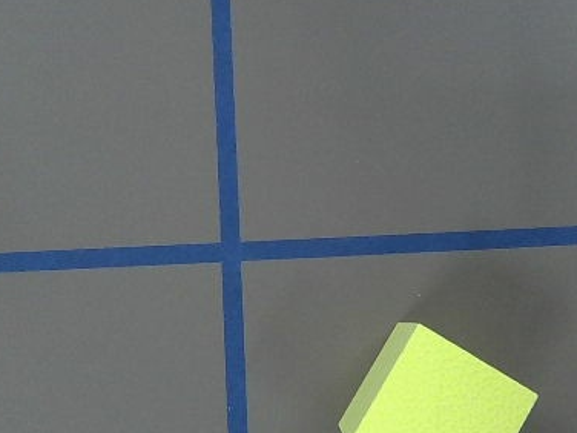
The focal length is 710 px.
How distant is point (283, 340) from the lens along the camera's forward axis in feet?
1.18

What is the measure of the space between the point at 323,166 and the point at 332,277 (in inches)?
2.26

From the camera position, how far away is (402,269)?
0.36m

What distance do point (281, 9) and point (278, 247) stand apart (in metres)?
0.12

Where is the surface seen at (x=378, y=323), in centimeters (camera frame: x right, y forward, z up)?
(4.6, 36.2, -5.5)

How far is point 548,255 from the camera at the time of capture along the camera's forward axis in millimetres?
366

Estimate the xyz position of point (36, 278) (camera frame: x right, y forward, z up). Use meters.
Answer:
(-0.127, 0.364, -0.032)

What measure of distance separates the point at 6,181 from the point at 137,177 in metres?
0.07

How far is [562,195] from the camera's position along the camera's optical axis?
1.210 ft

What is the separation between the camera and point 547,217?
368 millimetres

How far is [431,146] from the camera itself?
0.37 meters

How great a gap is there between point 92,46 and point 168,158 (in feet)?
0.23

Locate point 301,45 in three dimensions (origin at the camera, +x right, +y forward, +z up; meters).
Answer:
(0.007, 0.378, 0.089)

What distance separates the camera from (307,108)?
0.37m

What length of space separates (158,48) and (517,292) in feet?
0.74

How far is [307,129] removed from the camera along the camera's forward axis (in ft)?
1.22

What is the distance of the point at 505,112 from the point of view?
37.4 cm

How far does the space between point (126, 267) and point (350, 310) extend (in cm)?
11.6
